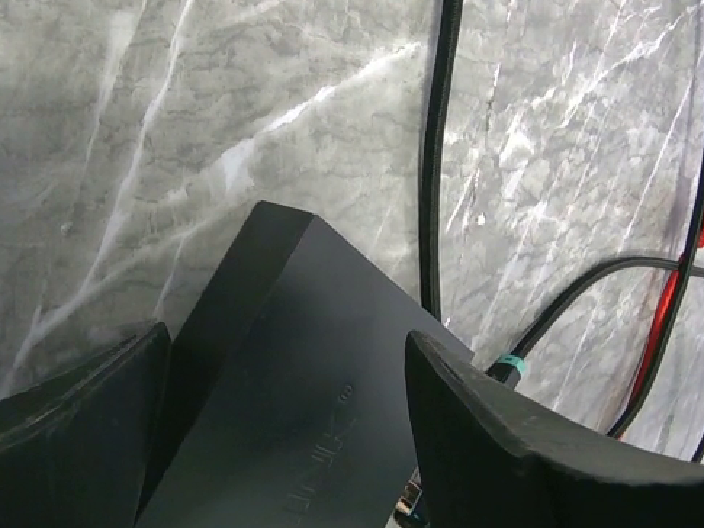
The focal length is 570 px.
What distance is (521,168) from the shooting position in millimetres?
252

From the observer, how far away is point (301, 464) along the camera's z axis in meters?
0.162

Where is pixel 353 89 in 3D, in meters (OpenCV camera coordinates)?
(0.000, -0.054, 0.177)

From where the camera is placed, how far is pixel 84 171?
0.127m

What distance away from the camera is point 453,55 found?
0.202 meters

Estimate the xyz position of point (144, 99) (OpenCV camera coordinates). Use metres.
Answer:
(-0.050, -0.039, 0.132)

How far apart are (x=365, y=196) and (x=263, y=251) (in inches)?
2.11

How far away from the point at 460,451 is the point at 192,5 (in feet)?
0.384

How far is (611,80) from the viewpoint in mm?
290

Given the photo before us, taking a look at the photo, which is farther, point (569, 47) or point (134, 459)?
point (569, 47)

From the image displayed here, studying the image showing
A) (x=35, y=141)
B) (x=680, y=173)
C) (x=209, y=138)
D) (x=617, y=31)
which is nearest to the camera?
(x=35, y=141)

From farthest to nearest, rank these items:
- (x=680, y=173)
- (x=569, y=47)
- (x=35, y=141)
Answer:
(x=680, y=173), (x=569, y=47), (x=35, y=141)

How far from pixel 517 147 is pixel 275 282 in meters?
0.148

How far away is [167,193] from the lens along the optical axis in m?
0.142

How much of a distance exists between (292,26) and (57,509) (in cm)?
13.0

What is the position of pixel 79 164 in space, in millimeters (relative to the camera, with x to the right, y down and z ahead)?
(-62, -23, 125)

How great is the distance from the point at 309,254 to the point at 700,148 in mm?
354

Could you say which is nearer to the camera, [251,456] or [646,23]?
[251,456]

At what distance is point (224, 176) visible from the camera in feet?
0.499

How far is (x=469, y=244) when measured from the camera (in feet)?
0.781

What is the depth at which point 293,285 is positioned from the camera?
145mm

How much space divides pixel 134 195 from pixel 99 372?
4.9cm

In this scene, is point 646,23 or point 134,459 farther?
point 646,23
